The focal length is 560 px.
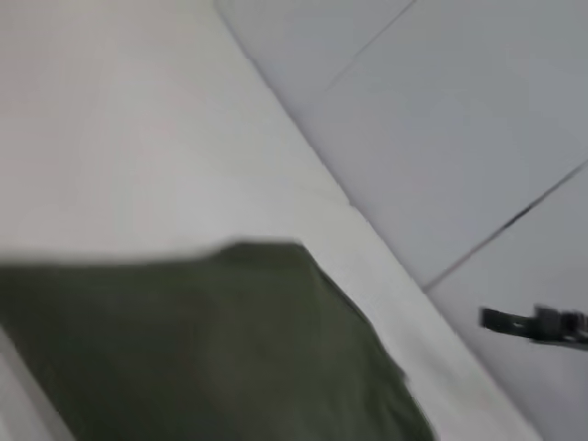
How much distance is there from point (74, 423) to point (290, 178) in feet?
1.770

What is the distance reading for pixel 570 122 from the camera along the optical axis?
2.557 feet

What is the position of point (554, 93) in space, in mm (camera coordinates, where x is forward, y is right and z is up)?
(790, 372, 183)

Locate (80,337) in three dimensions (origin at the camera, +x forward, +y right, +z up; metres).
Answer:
(0.306, -0.112, -0.061)

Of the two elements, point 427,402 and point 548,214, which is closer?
point 427,402

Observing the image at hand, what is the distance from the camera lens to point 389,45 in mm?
919

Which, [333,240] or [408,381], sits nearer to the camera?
[408,381]

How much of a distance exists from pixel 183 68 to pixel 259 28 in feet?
1.183

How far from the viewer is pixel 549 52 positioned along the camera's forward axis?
793 millimetres

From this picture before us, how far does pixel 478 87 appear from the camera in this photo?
84.3 centimetres

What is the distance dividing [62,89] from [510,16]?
2.126 feet

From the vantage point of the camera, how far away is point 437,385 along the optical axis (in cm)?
64.1

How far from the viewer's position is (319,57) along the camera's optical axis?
0.987 m

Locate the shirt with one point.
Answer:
(212,349)

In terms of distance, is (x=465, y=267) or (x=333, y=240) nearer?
(x=333, y=240)

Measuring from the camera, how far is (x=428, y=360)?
0.676 metres

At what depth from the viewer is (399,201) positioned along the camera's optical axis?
0.905 m

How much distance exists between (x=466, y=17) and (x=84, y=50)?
575mm
